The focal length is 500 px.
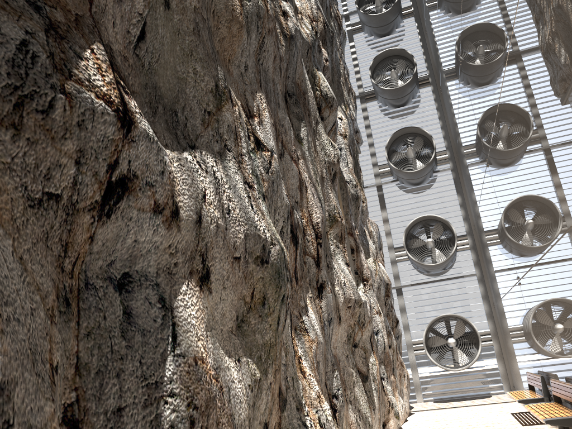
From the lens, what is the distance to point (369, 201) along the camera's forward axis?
57.6 ft

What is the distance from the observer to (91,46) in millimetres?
2325

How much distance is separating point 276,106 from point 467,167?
10.3 meters

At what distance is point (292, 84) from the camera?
281 inches

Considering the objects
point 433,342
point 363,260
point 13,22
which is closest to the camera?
point 13,22

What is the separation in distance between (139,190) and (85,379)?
900mm

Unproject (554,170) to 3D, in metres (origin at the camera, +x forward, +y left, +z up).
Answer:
(5.64, -3.06, 0.50)

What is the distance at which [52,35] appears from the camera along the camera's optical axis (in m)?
2.11

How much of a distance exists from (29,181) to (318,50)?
30.8ft

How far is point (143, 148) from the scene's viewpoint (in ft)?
8.09

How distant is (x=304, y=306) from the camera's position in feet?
16.9

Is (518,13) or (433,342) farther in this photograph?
(433,342)

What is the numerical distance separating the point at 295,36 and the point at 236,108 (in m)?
3.39

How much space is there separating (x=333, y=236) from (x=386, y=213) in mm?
9990

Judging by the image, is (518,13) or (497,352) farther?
(497,352)

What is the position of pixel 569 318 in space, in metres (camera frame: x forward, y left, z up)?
(6.39, -3.65, -1.34)

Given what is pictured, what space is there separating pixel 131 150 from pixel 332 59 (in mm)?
10423

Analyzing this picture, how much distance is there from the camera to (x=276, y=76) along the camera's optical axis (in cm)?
591

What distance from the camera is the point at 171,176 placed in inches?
109

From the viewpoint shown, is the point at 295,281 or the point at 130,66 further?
the point at 295,281

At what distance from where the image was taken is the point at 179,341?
2.51 metres

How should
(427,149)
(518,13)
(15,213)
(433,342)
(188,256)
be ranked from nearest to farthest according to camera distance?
(15,213) → (188,256) → (518,13) → (433,342) → (427,149)

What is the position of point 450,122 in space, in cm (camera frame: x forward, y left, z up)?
(1641, -545, 306)
